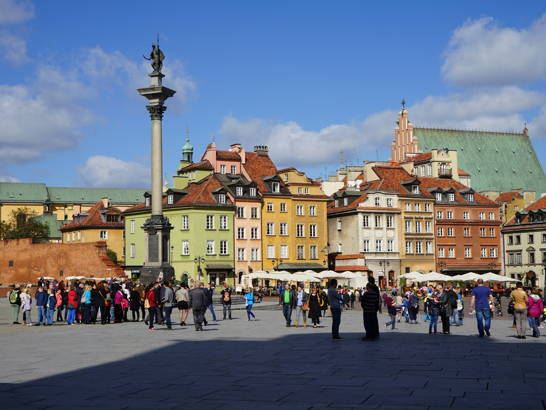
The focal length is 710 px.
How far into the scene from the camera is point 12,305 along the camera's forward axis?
3089 centimetres

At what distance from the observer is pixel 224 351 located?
18.7m

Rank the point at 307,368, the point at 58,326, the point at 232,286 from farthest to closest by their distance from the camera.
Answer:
the point at 232,286 → the point at 58,326 → the point at 307,368

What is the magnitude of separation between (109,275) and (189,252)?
841cm

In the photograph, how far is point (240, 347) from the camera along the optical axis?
19.9 metres

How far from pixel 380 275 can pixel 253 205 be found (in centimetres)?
1622

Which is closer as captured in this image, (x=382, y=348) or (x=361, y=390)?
(x=361, y=390)

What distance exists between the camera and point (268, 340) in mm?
22375

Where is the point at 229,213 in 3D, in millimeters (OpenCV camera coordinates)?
(-4671, 961, 76750)

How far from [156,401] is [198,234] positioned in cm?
6373

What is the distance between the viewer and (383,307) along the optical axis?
168 feet

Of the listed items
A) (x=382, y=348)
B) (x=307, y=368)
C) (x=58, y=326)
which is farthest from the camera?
(x=58, y=326)

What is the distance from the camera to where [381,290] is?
70000mm

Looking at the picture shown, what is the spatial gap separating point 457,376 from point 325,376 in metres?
2.51

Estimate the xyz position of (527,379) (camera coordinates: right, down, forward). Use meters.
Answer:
(4.68, 3.21, 13.11)

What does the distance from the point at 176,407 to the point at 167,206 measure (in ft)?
220

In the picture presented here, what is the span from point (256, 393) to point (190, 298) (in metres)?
16.3

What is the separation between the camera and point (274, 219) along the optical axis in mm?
79562

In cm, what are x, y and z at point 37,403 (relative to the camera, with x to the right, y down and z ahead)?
(-360, 303, 1091)

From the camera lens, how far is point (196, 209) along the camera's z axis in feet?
246

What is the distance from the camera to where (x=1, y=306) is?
163ft

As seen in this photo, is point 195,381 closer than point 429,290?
Yes

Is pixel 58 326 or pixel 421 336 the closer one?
pixel 421 336
